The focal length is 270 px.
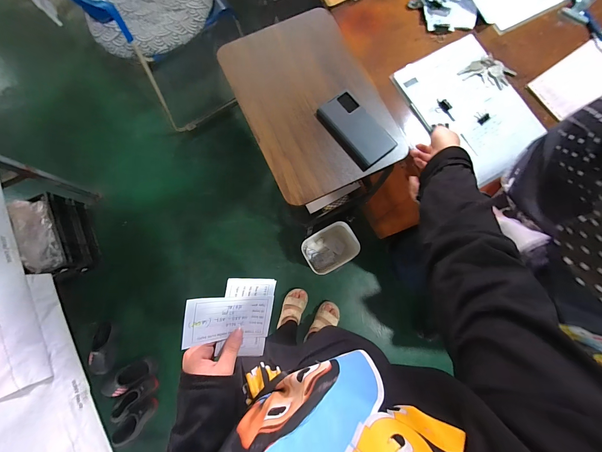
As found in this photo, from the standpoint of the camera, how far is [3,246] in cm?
77.0

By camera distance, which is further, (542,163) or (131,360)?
(131,360)

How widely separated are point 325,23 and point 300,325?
3.555 feet

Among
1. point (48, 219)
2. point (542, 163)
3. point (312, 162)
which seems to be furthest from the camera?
point (48, 219)

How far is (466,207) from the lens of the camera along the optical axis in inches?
12.33

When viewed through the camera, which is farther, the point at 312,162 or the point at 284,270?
the point at 284,270

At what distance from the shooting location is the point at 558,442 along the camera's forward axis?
14.2 cm

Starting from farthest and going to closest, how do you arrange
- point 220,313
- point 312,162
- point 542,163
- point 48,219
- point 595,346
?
point 48,219, point 595,346, point 312,162, point 542,163, point 220,313

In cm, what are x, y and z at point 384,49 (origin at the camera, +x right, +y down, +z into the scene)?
(18.6, -39.5, 60.0)

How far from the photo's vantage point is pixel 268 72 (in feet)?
1.925

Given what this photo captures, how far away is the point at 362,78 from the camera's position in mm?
588

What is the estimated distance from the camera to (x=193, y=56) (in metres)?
1.385

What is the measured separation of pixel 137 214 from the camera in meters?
1.314

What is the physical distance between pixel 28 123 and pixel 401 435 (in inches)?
76.98

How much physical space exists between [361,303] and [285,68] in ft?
3.238

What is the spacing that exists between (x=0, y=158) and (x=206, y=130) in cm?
73.3

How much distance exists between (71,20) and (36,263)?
121.2 centimetres

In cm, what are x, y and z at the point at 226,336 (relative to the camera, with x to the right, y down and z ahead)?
(-9.3, 13.8, 33.5)

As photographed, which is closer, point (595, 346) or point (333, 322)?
point (595, 346)

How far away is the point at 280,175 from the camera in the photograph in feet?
1.803

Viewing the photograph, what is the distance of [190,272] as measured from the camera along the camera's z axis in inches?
51.57

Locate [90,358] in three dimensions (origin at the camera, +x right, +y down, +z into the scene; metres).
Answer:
(-0.875, 0.552, 1.115)

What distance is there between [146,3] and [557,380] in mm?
1403
